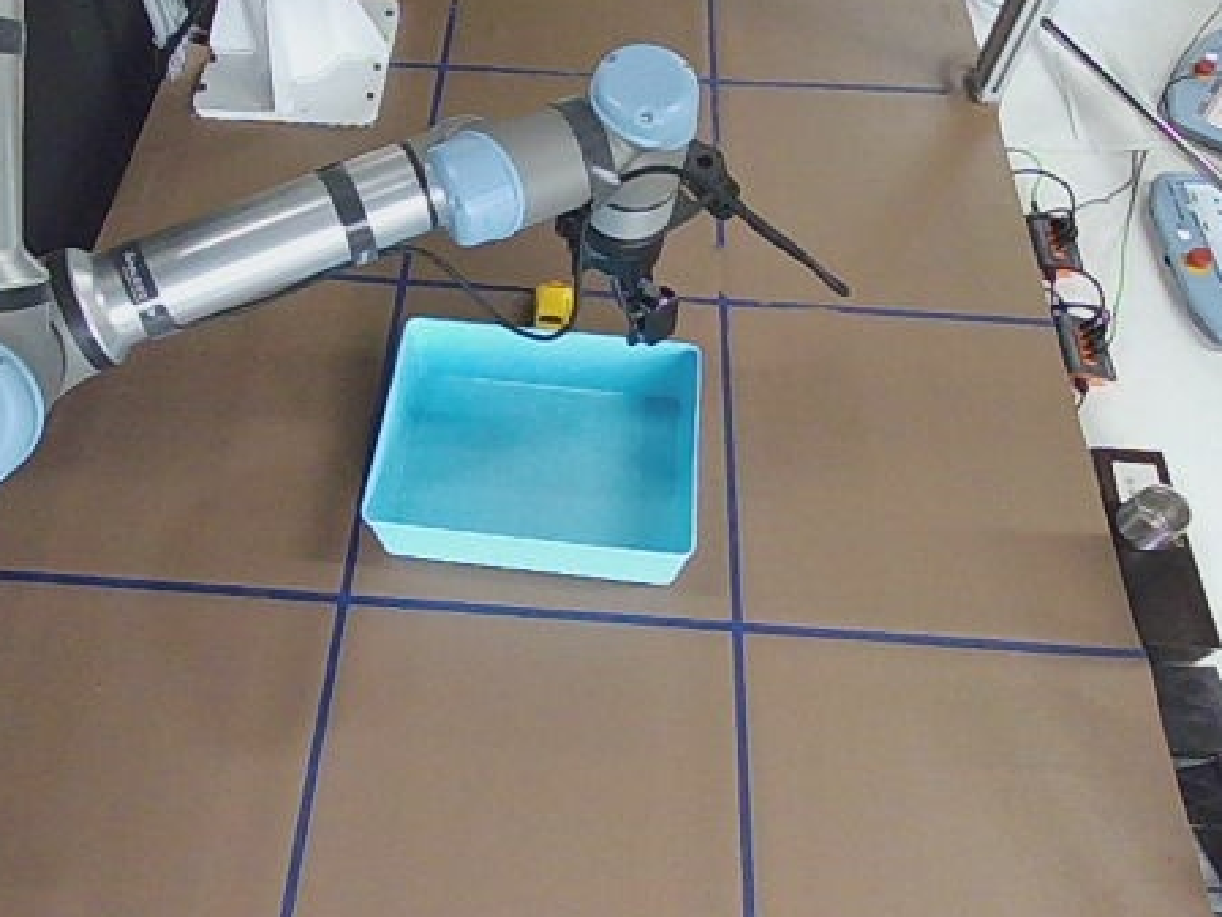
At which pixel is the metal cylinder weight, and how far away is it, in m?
(1158, 515), 1.092 m
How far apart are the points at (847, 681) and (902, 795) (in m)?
0.107
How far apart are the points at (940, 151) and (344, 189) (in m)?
0.947
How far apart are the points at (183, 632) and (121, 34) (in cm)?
94.8
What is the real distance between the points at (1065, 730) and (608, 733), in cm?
43.2
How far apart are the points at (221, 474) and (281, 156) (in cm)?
48.0
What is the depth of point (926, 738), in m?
0.946
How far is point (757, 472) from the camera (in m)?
1.106
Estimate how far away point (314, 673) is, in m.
0.981
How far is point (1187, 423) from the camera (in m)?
1.262
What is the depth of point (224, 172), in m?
1.358
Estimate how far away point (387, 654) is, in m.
0.991
